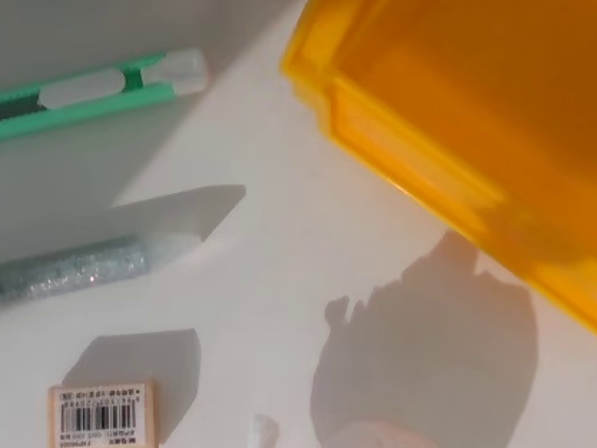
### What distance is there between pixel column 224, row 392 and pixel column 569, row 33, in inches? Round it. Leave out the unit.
7

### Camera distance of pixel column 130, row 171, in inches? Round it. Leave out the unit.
11

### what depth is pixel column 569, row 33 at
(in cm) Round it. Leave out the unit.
30

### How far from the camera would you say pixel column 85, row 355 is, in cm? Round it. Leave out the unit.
27

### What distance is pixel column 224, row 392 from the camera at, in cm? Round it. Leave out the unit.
27

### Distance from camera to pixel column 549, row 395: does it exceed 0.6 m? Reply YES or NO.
NO

